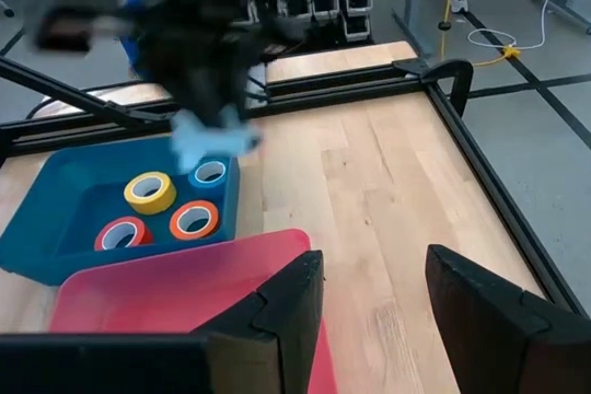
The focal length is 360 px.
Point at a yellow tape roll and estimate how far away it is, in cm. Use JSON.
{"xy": [149, 190], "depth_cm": 49.4}
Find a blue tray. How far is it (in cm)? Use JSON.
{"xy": [73, 201], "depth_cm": 50.1}
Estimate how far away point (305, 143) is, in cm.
56.3
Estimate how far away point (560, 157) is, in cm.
168.2
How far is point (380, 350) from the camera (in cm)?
35.7
